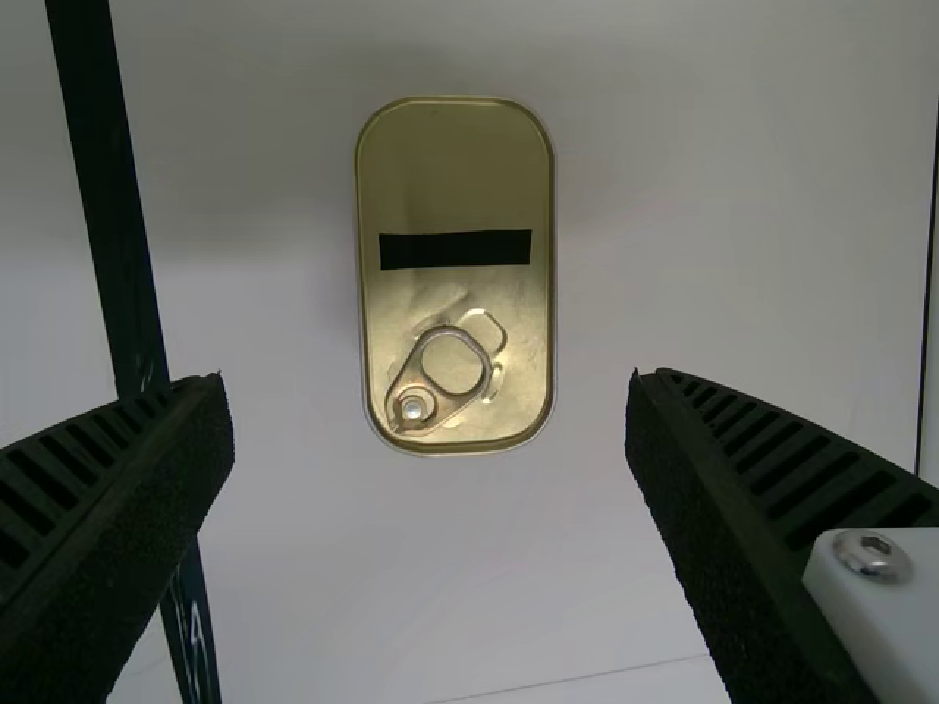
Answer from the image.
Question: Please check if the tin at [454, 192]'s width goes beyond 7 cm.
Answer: no

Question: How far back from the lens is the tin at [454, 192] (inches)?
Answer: 6.4 in

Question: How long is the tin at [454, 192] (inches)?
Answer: 4.0 in

